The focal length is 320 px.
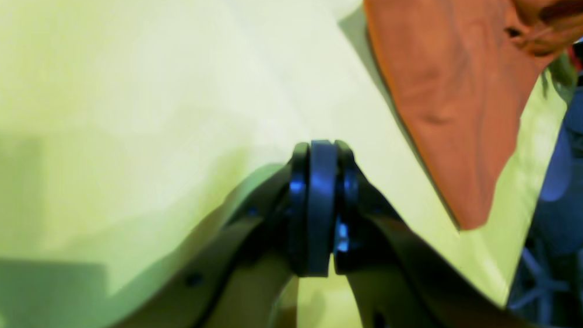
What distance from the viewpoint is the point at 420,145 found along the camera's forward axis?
194 millimetres

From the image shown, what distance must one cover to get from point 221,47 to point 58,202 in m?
0.08

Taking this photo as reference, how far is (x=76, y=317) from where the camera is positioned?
93mm

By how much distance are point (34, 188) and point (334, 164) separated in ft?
0.28

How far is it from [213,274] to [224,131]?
0.07 m

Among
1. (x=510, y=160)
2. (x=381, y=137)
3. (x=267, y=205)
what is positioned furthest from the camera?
(x=510, y=160)

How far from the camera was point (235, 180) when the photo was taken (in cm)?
12.5

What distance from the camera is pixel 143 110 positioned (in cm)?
11.3

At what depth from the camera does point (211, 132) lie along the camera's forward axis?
0.12 meters

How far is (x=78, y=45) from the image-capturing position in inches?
4.21

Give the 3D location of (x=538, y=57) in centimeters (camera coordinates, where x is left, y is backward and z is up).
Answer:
(-28.9, -35.4, 12.5)

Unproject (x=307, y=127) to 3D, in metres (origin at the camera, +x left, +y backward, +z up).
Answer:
(-0.008, -0.150, 0.017)

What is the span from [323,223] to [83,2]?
105 mm

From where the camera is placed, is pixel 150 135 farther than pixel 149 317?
Yes

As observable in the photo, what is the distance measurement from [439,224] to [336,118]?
10.2 centimetres

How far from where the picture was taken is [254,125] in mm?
135

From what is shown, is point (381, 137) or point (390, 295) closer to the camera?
point (390, 295)

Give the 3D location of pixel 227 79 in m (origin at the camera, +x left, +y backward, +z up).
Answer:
(0.025, -0.132, 0.034)

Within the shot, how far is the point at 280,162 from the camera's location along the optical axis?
0.450ft

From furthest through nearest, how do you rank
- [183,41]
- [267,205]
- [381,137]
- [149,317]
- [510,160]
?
[510,160]
[381,137]
[183,41]
[267,205]
[149,317]

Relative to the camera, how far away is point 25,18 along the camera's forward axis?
0.10 meters

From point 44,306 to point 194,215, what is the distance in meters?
0.05

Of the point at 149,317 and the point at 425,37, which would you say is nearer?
the point at 149,317
